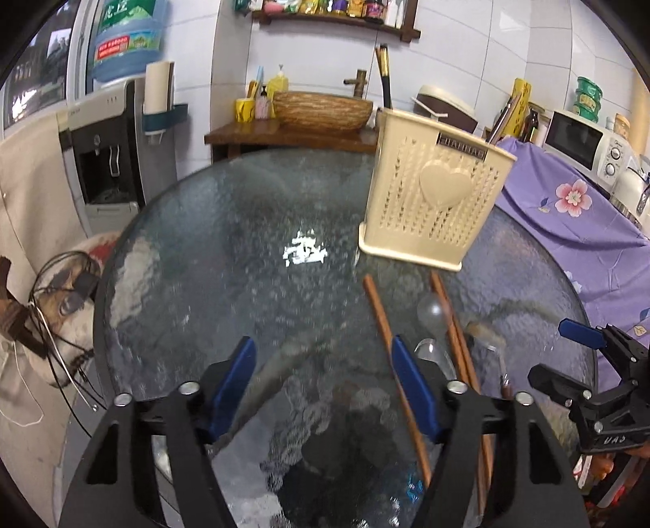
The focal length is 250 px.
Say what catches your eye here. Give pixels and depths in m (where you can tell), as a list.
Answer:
- single wooden chopstick (380, 313): 0.209 m
- glass worktop (228, 260)

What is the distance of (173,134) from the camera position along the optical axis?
0.72m

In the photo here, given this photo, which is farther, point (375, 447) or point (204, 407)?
point (375, 447)

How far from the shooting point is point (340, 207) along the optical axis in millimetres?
359

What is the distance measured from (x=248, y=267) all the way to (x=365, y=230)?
0.14 meters

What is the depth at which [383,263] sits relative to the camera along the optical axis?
274 millimetres

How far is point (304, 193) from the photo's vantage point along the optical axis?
1.255 ft

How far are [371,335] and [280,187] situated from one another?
293 mm

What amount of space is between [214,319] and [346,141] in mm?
734

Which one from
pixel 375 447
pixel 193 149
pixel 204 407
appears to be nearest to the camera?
pixel 204 407

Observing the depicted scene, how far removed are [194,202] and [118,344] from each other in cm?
24.5

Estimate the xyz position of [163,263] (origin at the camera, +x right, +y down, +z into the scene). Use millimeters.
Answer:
(-174, -10, 229)

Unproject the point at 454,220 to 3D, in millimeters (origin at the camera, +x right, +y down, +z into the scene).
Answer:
(138, -56, 237)

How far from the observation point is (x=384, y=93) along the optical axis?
209mm

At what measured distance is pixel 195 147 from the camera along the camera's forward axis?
78.0cm

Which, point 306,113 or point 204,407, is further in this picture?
point 306,113

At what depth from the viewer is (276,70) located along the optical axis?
0.88m

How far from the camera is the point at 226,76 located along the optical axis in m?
0.70
